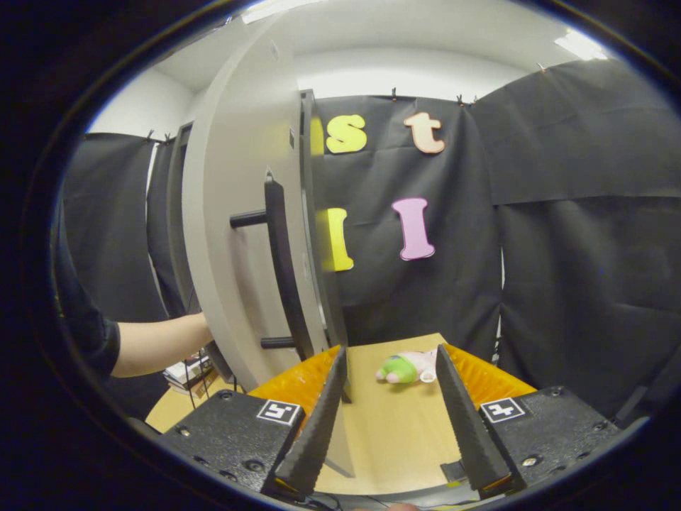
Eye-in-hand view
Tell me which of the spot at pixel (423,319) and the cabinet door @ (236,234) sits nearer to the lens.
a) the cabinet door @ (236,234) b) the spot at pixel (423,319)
a)
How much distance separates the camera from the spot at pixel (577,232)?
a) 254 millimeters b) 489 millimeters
b)
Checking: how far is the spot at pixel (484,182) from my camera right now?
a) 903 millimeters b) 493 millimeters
a)
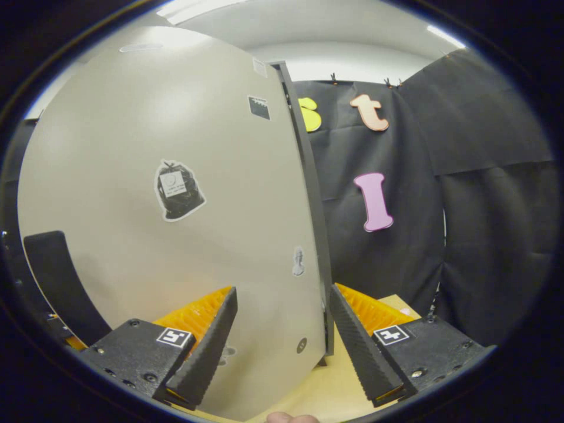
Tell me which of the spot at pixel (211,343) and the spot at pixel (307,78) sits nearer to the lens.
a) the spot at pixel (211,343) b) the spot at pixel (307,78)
a)
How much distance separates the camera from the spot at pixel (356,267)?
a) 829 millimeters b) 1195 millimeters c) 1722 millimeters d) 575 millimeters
a)
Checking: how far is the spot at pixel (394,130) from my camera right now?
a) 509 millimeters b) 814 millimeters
b)
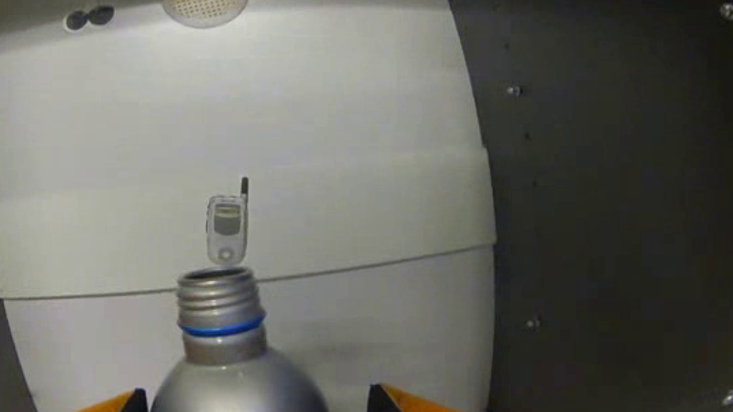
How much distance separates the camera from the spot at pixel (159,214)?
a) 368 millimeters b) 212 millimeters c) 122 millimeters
b)
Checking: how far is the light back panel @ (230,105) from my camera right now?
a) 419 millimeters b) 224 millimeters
b)
